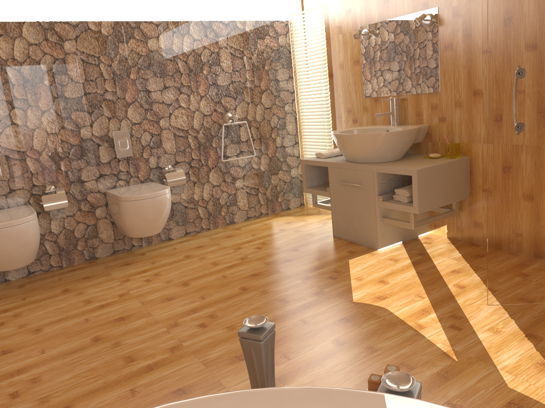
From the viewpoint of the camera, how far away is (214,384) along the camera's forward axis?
1837 mm

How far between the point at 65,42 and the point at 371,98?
2226 millimetres

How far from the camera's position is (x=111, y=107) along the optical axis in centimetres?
347

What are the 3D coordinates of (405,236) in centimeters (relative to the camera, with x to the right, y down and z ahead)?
(91, 22, 325)

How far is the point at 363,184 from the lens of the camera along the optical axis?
10.3ft

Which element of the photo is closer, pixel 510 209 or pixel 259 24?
pixel 510 209

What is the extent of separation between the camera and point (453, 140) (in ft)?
10.1

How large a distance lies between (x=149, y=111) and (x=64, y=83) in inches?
24.4

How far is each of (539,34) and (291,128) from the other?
2.63 m

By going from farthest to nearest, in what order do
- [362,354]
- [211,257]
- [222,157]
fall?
[222,157] > [211,257] > [362,354]

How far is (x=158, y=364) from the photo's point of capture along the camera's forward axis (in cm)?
202

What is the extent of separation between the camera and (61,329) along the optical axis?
246 centimetres

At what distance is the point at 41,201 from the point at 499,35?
2.97 meters

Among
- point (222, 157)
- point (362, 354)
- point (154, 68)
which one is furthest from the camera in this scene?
point (222, 157)

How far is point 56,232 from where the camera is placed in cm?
338

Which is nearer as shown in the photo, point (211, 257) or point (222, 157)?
point (211, 257)

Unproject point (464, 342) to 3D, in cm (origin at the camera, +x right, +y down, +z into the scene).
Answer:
(79, 57, 195)

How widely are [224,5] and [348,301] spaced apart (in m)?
2.67

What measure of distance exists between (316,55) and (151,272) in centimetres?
242

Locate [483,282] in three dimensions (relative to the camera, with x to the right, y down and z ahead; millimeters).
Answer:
(1115, 415, 2495)

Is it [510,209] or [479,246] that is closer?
[510,209]

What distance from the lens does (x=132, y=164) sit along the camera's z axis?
142 inches

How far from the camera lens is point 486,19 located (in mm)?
2716
